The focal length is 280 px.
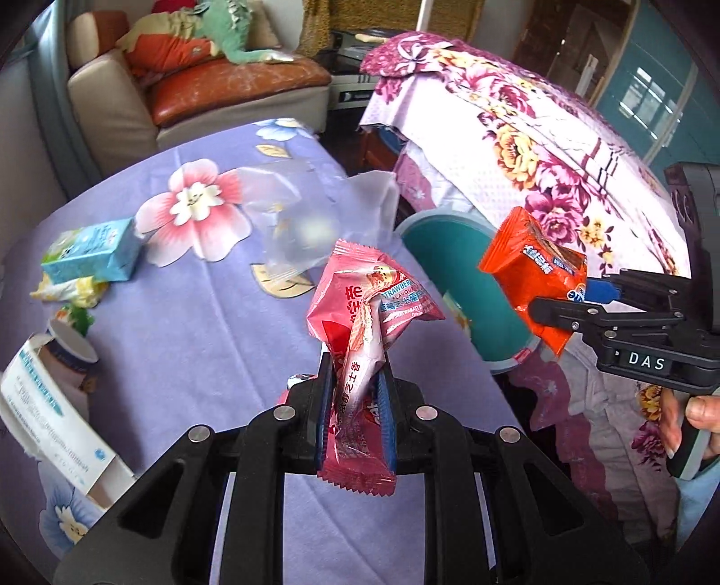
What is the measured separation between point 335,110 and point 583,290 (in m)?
1.384

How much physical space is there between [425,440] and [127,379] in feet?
0.727

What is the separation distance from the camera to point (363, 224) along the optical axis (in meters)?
0.216

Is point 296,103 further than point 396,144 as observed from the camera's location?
Yes

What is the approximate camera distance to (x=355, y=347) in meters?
0.106

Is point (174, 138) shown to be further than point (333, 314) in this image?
Yes

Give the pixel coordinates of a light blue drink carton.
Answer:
(95, 253)

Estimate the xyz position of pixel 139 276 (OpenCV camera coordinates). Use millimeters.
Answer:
(-200, -15, 203)

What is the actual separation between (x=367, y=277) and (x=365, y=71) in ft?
2.412

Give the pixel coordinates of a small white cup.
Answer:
[72, 346]

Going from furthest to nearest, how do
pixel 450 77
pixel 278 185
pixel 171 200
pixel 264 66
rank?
1. pixel 264 66
2. pixel 450 77
3. pixel 171 200
4. pixel 278 185

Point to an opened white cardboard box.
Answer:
[50, 418]

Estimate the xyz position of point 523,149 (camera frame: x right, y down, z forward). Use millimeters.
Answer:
(293, -245, 362)

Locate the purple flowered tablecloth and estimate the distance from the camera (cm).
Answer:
[202,342], 18.6 cm

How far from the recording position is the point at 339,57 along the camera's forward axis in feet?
3.865

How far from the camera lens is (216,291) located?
207 mm

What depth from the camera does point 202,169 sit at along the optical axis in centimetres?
27.8

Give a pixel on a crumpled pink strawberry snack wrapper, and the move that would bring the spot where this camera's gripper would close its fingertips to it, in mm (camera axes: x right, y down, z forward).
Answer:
[365, 323], offset (5, -23, -21)

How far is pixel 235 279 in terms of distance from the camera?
215mm

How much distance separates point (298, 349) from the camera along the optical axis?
194mm

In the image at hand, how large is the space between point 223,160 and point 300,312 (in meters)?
0.231

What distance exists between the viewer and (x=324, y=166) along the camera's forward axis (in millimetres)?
299

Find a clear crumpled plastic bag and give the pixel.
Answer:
(306, 216)
